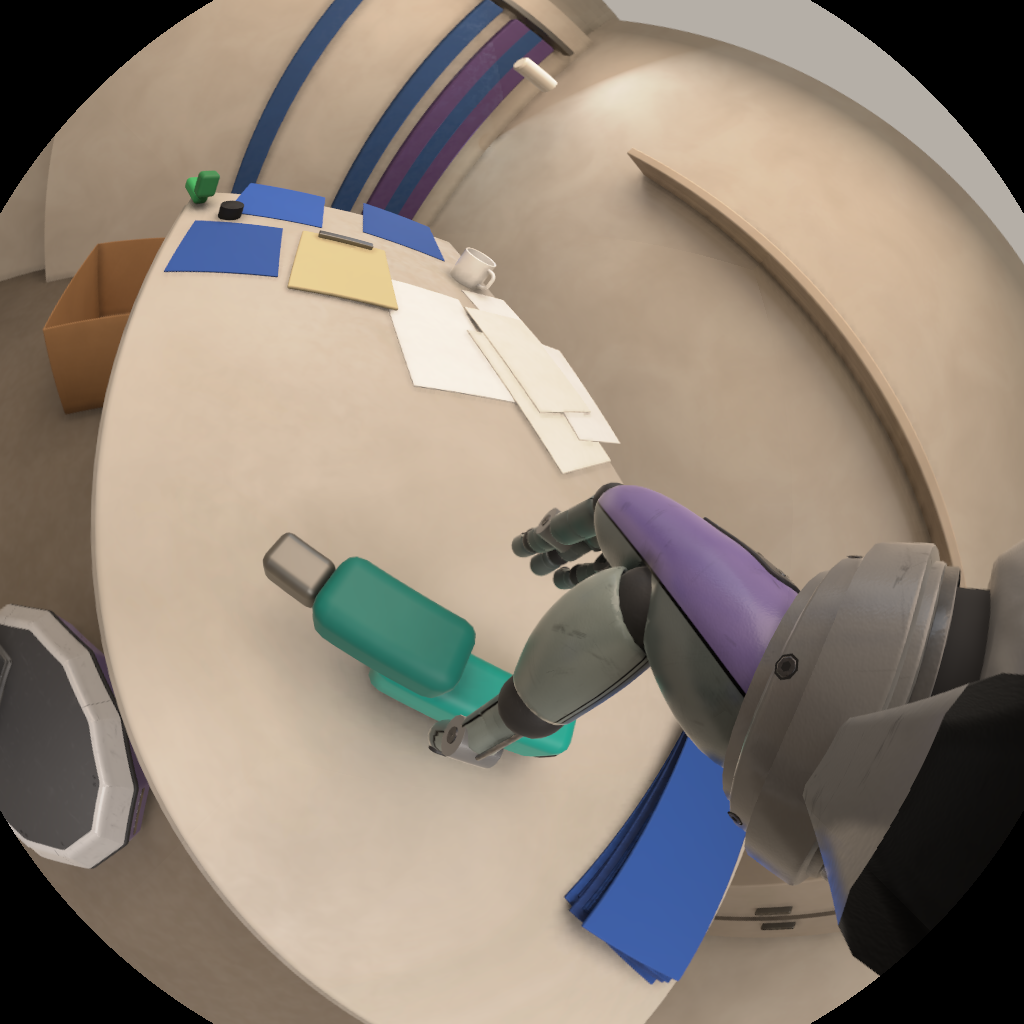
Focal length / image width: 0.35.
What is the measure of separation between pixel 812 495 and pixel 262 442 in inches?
51.43

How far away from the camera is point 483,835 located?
0.813 ft

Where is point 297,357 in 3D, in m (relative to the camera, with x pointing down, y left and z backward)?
(-0.211, 0.293, -0.396)

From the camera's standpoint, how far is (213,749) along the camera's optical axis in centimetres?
16.2

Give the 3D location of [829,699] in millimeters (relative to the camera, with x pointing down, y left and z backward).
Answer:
(23, -38, -27)

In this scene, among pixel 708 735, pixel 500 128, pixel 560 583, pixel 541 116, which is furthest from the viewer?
pixel 500 128

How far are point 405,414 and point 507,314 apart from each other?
61.6 centimetres

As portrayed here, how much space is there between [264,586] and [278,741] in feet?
0.443

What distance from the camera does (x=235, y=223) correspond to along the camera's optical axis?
41.8 centimetres

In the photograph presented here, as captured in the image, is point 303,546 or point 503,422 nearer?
point 303,546

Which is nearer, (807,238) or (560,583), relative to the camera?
(560,583)

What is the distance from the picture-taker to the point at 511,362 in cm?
73.0

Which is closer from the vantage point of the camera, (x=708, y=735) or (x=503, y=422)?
(x=708, y=735)

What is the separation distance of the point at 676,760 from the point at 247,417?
0.761 meters

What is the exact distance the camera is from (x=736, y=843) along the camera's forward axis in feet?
1.235

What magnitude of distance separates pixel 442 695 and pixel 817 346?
1273 mm

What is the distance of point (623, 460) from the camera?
1.271 metres

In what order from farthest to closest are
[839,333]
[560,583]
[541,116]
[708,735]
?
[541,116] → [839,333] → [560,583] → [708,735]

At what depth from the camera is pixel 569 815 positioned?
1.008 feet

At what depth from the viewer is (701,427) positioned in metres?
1.052

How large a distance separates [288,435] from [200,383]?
5.56 inches

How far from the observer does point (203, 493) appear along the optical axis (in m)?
0.252

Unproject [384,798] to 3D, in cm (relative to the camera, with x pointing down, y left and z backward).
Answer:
(24.7, 11.0, -22.5)
